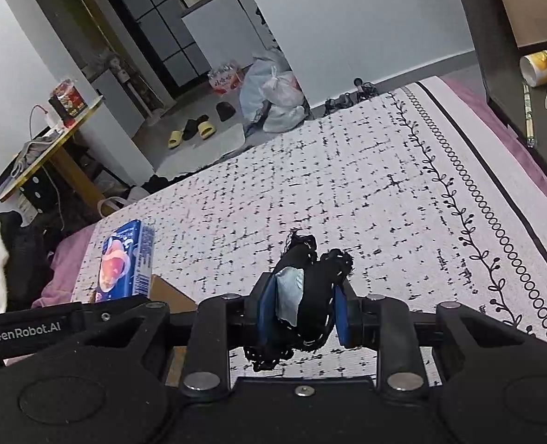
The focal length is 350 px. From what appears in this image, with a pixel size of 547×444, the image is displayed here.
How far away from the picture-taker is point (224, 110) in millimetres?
2300

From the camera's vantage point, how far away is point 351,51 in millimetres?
1434

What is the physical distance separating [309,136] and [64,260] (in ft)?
2.549

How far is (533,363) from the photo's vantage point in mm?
51

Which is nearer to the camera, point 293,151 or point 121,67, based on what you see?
point 293,151

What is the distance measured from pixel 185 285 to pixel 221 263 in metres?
0.070

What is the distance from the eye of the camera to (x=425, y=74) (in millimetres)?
1438

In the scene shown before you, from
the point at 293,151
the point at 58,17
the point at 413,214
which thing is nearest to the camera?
the point at 413,214

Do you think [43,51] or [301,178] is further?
[43,51]

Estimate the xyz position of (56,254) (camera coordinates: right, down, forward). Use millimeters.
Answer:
(-696, 114, 948)

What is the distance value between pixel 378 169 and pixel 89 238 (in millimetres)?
804

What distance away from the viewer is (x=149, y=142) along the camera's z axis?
2.796m

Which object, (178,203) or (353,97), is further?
(353,97)

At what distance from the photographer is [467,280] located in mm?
309

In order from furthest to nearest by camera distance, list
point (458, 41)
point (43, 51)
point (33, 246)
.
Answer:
point (43, 51)
point (458, 41)
point (33, 246)

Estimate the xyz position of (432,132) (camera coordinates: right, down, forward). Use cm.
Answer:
(24.4, -13.7, 48.3)

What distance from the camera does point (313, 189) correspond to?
0.544 m

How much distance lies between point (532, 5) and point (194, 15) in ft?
8.548

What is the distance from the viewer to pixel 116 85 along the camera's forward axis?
2.904 m

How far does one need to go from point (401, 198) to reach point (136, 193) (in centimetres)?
127.7

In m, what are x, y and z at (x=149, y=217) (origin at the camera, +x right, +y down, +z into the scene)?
(-0.292, -0.007, 0.777)

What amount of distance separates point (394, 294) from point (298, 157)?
0.347 m

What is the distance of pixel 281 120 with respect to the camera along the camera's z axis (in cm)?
171.8
